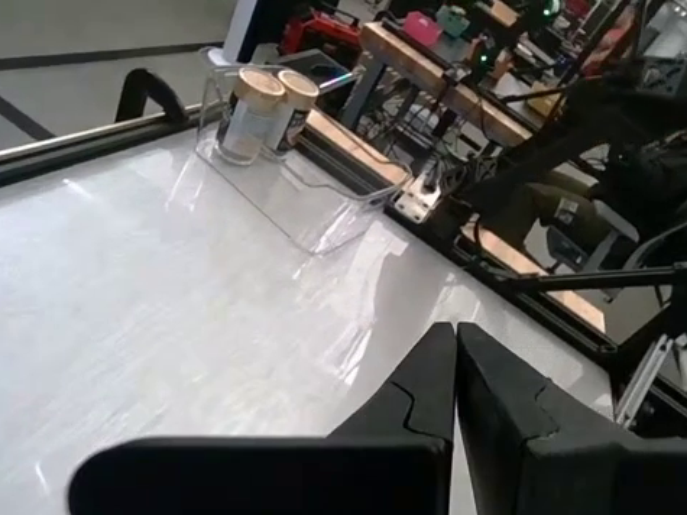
If you measured the tan-lidded jar @ (259, 93) with a tape, what would you get along its longest side? Give it in centimeters.
About 12.6 cm

Give me the range from the camera to the tan-lidded jar @ (259, 93). Give it in centimeters.
About 58.2 cm

